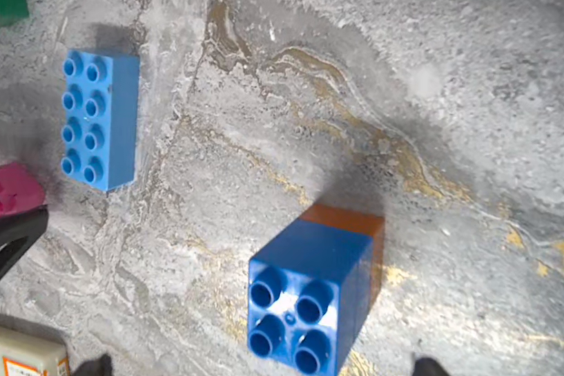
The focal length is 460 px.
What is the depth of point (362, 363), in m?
0.201
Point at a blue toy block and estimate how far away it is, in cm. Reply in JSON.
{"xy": [311, 272], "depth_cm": 14.4}
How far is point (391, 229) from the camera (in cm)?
18.8
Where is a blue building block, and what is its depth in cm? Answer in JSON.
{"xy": [99, 99], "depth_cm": 22.7}
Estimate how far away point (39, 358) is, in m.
0.288
